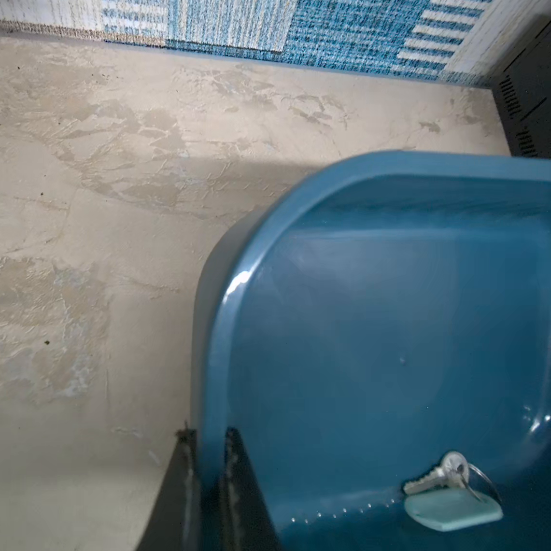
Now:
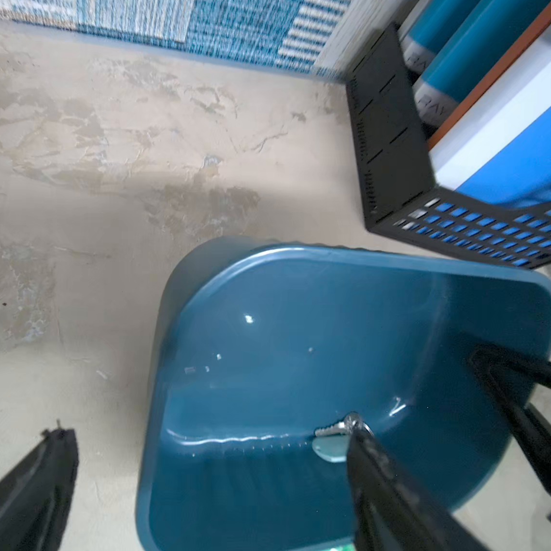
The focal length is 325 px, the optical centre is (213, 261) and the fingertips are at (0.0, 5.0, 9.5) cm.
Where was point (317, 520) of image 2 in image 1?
out of view
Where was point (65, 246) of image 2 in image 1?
[127, 274]
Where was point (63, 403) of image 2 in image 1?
[98, 496]
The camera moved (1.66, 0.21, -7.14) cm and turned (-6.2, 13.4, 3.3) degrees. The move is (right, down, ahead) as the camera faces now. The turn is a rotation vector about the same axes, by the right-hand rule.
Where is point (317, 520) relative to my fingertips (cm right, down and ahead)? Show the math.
In image 1: out of view, so can't triangulate
Estimated depth: about 19.3 cm
Right of the camera: about 6.2 cm
Down from the camera: about 14.4 cm
Offset = (right, down, depth) - fingertips = (6.2, 14.4, 19.3) - (0.0, 5.0, 9.5) = (6.2, 9.4, 9.8) cm
Between the fingers? no
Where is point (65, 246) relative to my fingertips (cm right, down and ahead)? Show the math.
In image 1: (127, 274)
Lens distortion: small
Corrected for the turn = (127, 274) rotated by (6.2, -13.4, -3.3) degrees = (38, 246)
Shift in x = 38 - 65 = -27 px
Pixels from centre = 38 - 213 = -175 px
Depth = (focal length * move right - pixels from centre * move ahead) / shift = (325 * 1.66 - (-175) * (-7.14)) / (-27) = (539.5 - 1249.5) / (-27) = -710 / (-27) = 26.3 cm
Right of the camera = (x - centre x) * depth / focal length = (65 - 213) * 26.3 / 325 = -12.0 cm
Down from the camera = (y - centre y) * depth / focal length = (246 - 261) * 26.3 / 325 = -1.2 cm
Offset = (right, down, depth) - fingertips = (-12.0, -1.2, 26.3) - (0.0, 5.0, 9.5) = (-12.0, -6.2, 16.8) cm
Between the fingers? no
